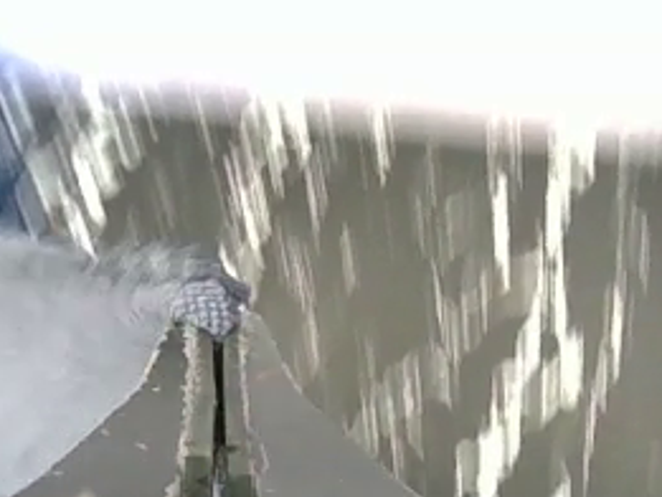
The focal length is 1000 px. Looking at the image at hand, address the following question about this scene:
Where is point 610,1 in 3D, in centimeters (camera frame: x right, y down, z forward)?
(16.4, -14.7, 59.9)

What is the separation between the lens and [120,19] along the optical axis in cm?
73.1

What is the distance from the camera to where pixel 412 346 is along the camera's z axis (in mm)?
639

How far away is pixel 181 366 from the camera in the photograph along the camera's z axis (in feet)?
0.387

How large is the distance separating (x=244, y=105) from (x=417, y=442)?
31.3 centimetres

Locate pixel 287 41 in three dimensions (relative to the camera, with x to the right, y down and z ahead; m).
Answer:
(-0.032, -0.147, 0.703)

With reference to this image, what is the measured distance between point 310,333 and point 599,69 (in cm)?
25.1

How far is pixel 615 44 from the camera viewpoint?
24.70 inches

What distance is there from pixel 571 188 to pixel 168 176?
298 millimetres

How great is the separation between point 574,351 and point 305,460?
0.550 meters

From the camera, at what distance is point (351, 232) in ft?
2.298

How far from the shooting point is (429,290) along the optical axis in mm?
662

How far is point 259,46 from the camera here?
2.352 ft

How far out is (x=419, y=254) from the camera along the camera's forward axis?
2.228 feet

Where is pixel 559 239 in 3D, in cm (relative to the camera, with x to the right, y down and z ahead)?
(14.7, -0.6, 66.6)

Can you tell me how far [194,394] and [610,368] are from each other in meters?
0.530

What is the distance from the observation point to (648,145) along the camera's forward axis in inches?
27.29

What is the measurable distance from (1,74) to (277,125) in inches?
10.18
